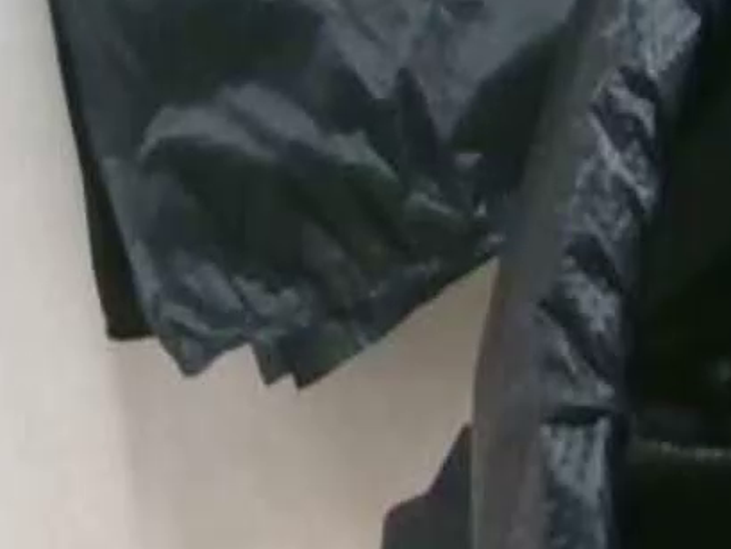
Q: Compare the depth of pixel (193, 118) and pixel (9, 490). Which is farther?
A: Pixel (9, 490) is the farther one.
Q: How far back from the lens is pixel (188, 254)?
A: 34.2 cm or so.
Q: Judging by depth only, is pixel (197, 147) nearer to the viewer than pixel (283, 489)? (yes/no)
A: yes
Q: What distance is there between pixel (197, 147) and pixel (283, 489)?
A: approx 15.3 cm
